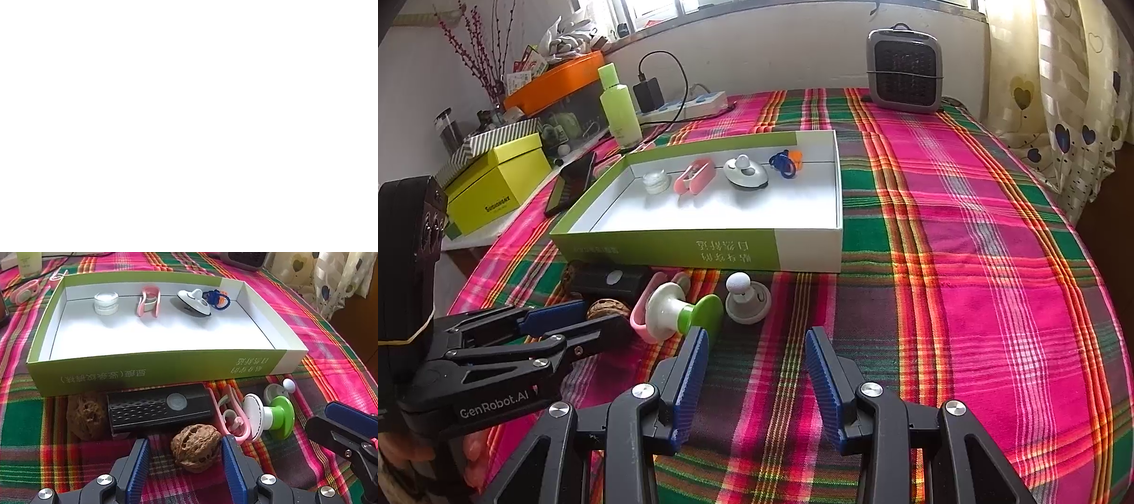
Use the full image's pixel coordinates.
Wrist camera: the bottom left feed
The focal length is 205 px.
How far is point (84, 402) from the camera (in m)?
0.110
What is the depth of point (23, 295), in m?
0.184
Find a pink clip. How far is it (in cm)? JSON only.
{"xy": [232, 420], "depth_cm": 13.5}
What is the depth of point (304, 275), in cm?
60.5
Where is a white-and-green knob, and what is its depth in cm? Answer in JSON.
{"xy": [270, 415], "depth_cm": 12.8}
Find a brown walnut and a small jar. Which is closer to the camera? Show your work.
Brown walnut: pixel (195, 452), depth ≈ 10.8 cm
Small jar: pixel (106, 303), depth ≈ 18.8 cm
Depths: 10.8 < 18.8
Closer to the camera: brown walnut
